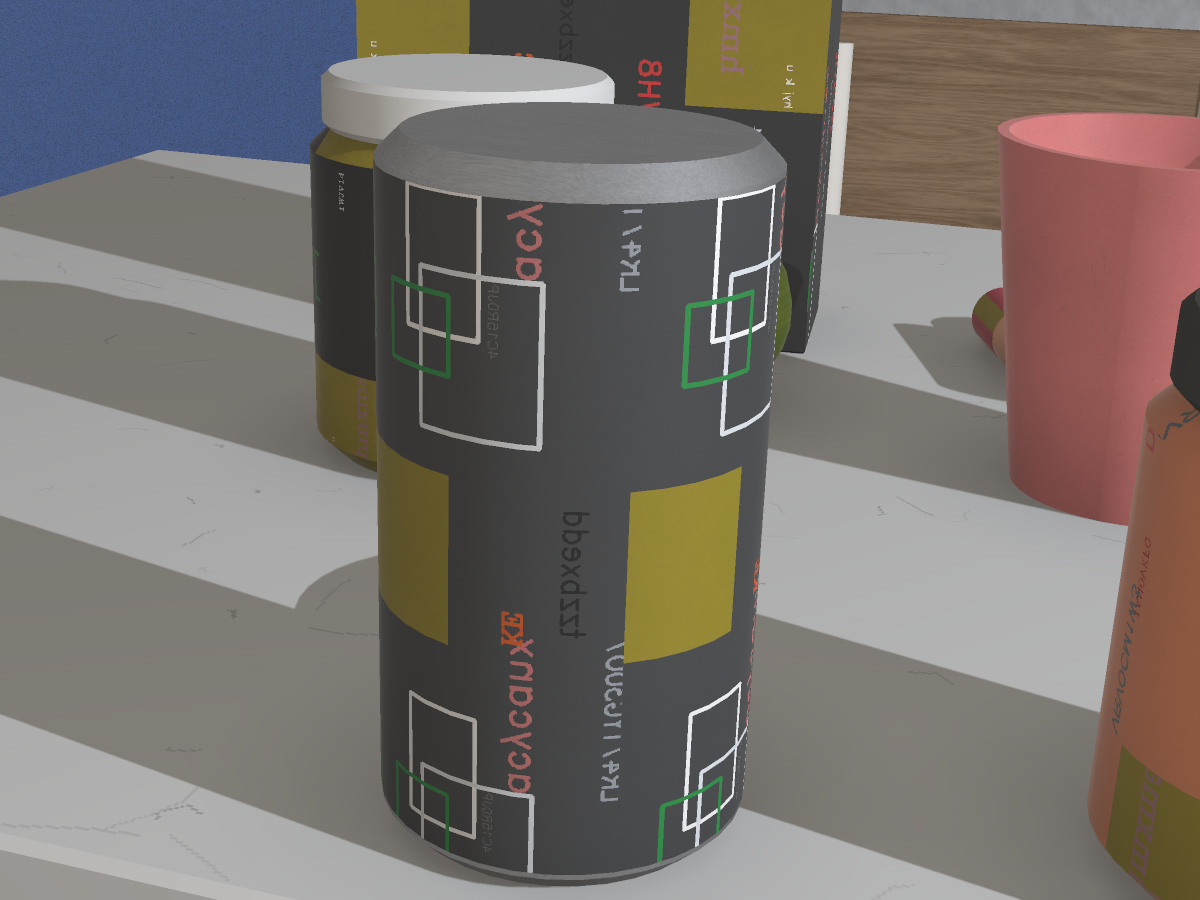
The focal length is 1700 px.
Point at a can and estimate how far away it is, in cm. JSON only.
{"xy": [571, 478], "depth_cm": 25.6}
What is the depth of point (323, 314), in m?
0.46
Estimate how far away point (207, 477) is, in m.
0.46
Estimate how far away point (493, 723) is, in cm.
27.3
